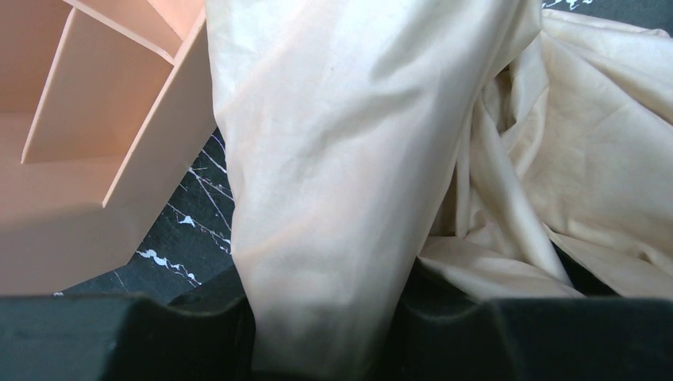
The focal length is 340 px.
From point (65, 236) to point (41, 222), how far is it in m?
0.020

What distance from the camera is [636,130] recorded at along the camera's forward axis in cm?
9.5

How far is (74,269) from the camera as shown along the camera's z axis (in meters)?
0.189

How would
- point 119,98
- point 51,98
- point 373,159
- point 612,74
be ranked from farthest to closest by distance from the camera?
1. point 119,98
2. point 51,98
3. point 612,74
4. point 373,159

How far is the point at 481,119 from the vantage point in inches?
3.65

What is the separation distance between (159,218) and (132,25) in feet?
0.392

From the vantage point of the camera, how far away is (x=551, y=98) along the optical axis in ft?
0.338

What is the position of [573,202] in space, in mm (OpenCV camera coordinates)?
(77, 3, 108)

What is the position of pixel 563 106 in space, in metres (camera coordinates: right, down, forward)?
(0.070, -0.026, 0.102)

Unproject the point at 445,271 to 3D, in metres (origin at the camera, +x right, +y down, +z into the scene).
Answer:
(0.027, 0.018, 0.079)

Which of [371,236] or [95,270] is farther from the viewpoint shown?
[95,270]

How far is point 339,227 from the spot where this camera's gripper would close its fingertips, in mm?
88

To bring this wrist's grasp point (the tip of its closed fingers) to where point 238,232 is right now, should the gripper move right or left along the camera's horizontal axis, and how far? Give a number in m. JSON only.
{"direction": "left", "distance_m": 0.017}

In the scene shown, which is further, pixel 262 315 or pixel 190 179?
pixel 190 179

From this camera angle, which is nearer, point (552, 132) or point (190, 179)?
point (552, 132)

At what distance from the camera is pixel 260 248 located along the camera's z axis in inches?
2.70

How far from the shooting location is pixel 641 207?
98 mm

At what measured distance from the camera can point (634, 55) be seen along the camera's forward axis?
9.8cm

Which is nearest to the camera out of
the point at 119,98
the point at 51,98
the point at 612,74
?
the point at 612,74

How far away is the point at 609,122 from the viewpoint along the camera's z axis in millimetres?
98

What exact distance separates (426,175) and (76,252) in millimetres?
191

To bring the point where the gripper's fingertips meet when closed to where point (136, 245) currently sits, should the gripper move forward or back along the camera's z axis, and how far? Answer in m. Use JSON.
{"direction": "forward", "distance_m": 0.071}

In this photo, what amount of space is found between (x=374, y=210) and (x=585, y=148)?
8.1cm

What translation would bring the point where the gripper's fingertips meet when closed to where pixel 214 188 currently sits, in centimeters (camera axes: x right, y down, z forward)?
(-6.1, -2.1, 3.7)

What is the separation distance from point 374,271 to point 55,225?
154 mm

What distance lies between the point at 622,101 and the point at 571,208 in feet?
0.111

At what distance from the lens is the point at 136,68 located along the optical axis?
0.491 ft
